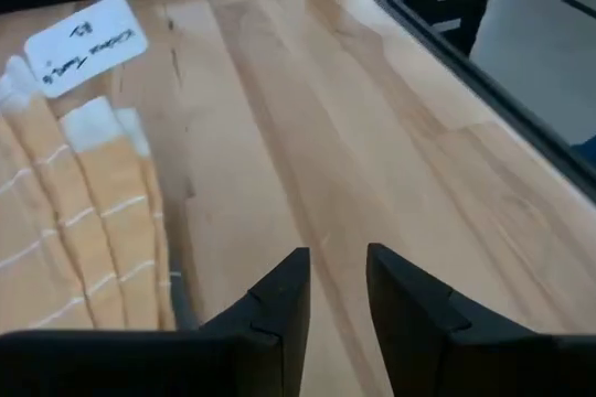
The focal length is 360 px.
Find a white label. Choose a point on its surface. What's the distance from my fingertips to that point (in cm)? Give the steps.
Where the fingertips would meet: pixel (340, 264), depth ≈ 11.0 cm
White label: pixel (87, 45), depth ≈ 15.4 cm
Forward = object depth − fingertip depth = 15.4 − 11.0 = 4.4 cm
Right of the fingertips ≈ -10.5 cm
Down from the fingertips ≈ -8.7 cm
Total distance = √(forward² + right² + down²) = √(4.4² + (-10.5)² + (-8.7)²) = 14.3 cm
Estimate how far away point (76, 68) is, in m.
0.152
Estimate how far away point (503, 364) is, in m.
0.045
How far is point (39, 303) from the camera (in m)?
0.130
